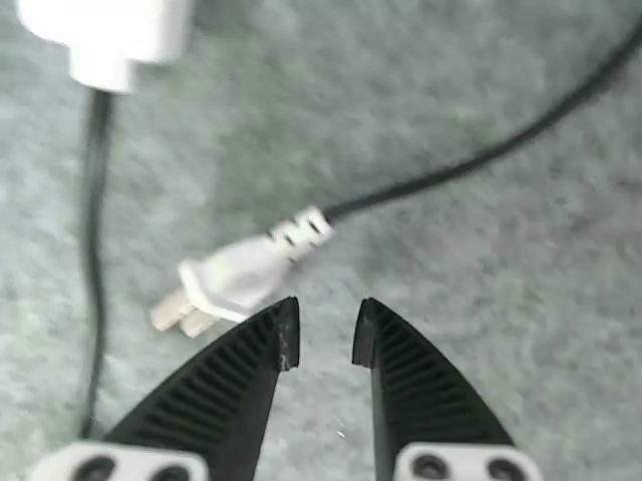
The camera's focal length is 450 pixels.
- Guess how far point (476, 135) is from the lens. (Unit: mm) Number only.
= 114
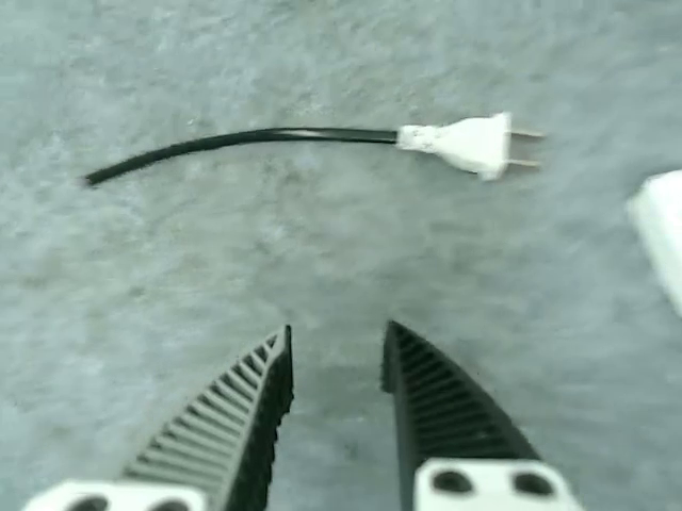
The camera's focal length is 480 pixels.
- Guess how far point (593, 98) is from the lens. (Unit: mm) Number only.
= 197
